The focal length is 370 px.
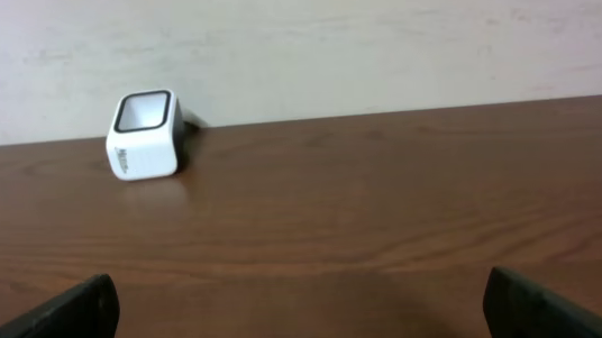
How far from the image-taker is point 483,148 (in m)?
0.463

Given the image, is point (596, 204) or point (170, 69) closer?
point (596, 204)

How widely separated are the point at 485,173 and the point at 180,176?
1.231 ft

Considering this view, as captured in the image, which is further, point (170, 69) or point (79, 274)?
point (170, 69)

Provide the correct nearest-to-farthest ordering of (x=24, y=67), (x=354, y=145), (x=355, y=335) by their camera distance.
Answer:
(x=355, y=335) < (x=354, y=145) < (x=24, y=67)

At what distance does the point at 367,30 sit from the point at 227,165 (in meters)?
0.281

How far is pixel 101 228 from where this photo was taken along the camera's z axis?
0.399 metres

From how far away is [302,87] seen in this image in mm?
576

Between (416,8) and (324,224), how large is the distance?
1.144 ft

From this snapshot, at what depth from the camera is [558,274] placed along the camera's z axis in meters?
0.285

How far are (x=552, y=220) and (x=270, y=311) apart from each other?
10.63 inches

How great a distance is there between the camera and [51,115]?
1.976ft

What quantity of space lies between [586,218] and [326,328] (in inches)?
10.42

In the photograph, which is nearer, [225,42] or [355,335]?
[355,335]

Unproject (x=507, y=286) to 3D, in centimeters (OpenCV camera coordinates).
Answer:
(5.0, 2.8, 8.8)

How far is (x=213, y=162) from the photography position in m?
0.504

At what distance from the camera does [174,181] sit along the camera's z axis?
1.550 feet

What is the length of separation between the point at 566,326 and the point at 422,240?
10.76 inches

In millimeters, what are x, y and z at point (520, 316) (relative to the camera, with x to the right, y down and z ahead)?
(50, 33, 82)

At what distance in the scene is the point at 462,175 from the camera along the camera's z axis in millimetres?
416

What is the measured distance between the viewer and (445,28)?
53.0cm

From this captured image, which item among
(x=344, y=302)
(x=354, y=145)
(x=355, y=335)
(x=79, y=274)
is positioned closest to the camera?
(x=355, y=335)

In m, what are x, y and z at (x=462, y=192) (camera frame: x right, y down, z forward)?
(0.171, 0.025, 0.389)
